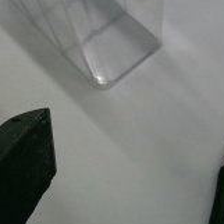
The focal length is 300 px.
Of the two, the black pen at (221, 207) and point (166, 88), the one nearest the camera is the black pen at (221, 207).
Comparing point (102, 163) and point (39, 53), the more distant object is point (39, 53).
Measured from the camera, point (112, 34) is 6.6 in away.
